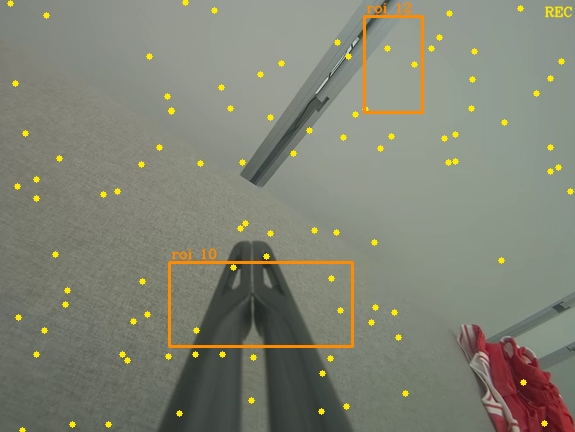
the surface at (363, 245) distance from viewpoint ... 84.7 cm
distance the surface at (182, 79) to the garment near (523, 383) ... 76.4 cm
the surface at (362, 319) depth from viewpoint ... 33.0 cm
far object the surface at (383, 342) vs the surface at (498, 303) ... The surface at (498, 303)
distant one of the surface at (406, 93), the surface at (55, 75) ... The surface at (406, 93)
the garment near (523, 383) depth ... 40.8 cm
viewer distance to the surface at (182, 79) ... 59.2 cm
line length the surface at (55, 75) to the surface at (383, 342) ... 47.2 cm
